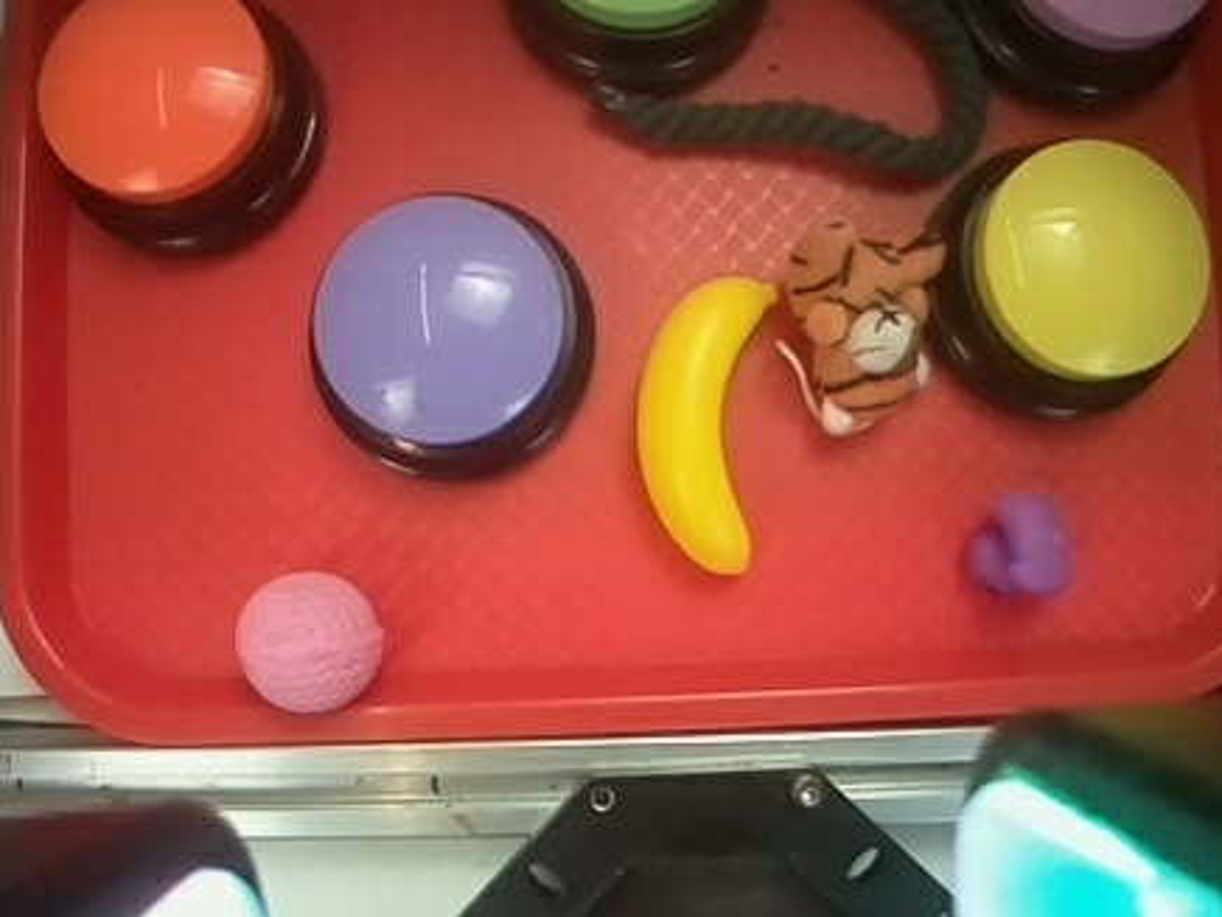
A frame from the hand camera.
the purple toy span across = 3.0 cm
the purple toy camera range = 27.0 cm
